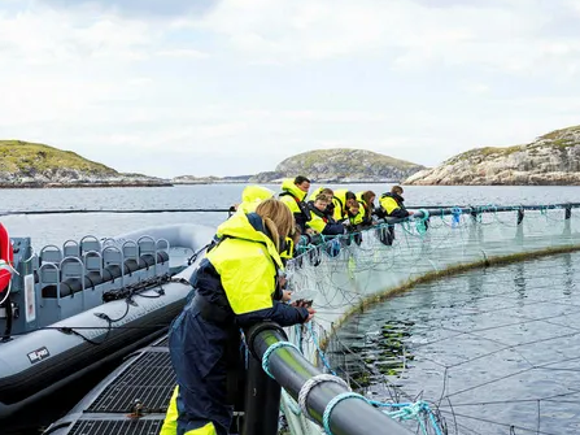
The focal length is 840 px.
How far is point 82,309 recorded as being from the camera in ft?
41.2

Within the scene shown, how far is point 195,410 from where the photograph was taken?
14.1ft

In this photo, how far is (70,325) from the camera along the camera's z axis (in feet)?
34.8

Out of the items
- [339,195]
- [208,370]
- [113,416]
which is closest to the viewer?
[208,370]

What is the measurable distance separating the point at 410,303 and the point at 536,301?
7.41 ft

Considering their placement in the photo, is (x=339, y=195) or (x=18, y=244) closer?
(x=18, y=244)

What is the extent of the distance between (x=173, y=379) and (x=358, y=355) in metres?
3.54

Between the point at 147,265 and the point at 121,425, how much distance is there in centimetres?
878

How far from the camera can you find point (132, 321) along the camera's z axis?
1150 cm

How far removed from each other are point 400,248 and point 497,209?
18.4 ft

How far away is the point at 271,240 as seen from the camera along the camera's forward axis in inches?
175

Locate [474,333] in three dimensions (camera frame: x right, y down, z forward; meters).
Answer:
(2.68, 1.69, 12.03)

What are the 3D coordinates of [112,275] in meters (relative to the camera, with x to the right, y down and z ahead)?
(-2.76, 0.93, 13.89)

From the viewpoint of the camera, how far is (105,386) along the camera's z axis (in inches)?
317

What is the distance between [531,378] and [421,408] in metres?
6.41

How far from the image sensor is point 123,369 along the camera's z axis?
876 cm

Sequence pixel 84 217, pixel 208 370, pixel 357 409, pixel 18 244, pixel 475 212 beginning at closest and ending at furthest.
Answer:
1. pixel 357 409
2. pixel 208 370
3. pixel 18 244
4. pixel 475 212
5. pixel 84 217

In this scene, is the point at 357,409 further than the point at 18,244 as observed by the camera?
No

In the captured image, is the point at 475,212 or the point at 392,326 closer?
the point at 392,326

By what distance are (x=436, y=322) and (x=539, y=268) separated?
7430 mm

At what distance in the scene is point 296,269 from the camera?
9.72m

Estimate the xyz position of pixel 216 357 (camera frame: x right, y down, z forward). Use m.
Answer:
(-0.36, 0.70, 4.29)

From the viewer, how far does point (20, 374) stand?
937cm
